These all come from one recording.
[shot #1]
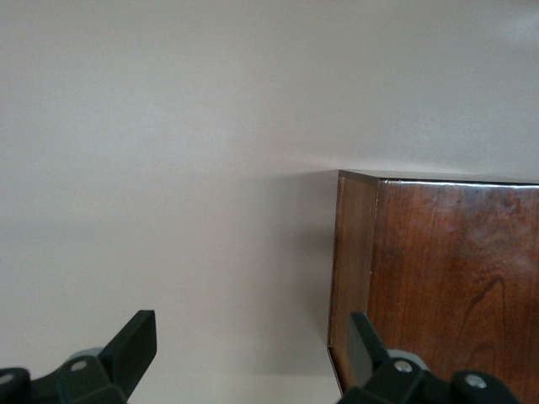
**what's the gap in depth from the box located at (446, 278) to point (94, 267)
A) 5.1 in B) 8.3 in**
B) 8.3 in

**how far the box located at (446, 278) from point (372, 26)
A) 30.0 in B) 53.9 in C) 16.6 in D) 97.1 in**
C) 16.6 in

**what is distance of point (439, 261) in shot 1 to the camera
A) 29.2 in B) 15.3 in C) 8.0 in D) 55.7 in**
B) 15.3 in

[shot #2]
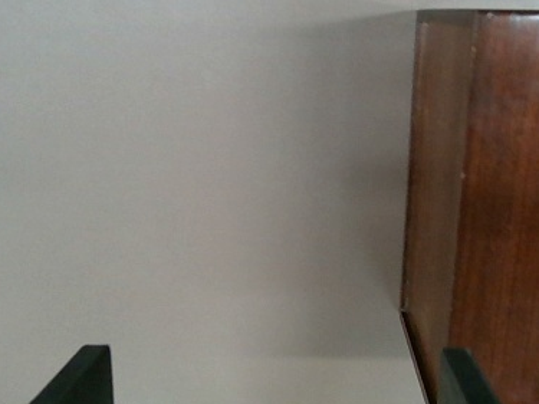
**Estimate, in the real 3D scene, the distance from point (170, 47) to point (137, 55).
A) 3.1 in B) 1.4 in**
B) 1.4 in

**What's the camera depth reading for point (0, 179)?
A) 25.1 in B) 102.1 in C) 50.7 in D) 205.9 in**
A) 25.1 in

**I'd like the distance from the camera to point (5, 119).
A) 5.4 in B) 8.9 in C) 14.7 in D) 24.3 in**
D) 24.3 in

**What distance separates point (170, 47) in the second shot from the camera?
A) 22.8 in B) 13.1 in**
A) 22.8 in

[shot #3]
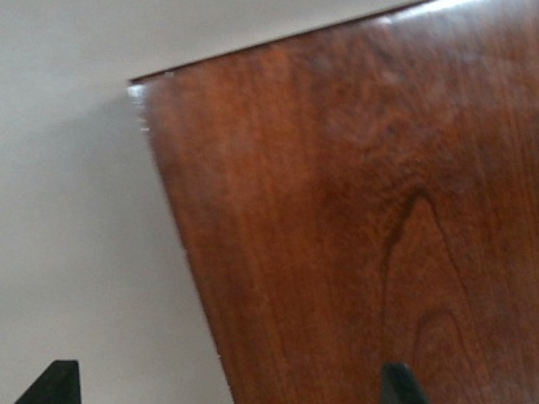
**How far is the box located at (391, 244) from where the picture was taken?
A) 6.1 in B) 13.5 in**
B) 13.5 in

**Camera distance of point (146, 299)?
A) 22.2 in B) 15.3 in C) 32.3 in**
A) 22.2 in

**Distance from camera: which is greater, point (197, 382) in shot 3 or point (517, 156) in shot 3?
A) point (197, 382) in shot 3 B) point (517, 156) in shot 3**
A) point (197, 382) in shot 3

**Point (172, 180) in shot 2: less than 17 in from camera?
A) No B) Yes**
A) No

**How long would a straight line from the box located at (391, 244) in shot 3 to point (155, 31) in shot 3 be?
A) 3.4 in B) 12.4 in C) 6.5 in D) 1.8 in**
B) 12.4 in

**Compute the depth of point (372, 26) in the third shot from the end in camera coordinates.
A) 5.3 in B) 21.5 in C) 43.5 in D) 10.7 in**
B) 21.5 in

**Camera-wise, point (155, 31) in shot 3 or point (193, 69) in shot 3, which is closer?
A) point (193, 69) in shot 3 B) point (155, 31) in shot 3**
A) point (193, 69) in shot 3

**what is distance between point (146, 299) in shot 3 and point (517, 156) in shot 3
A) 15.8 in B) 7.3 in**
A) 15.8 in

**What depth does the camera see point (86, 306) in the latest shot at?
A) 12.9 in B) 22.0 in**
B) 22.0 in

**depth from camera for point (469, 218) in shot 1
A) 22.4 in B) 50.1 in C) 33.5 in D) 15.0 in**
D) 15.0 in

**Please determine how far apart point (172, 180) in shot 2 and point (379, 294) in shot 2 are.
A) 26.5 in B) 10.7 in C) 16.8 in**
B) 10.7 in

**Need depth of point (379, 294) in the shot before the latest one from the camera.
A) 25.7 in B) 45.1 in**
A) 25.7 in

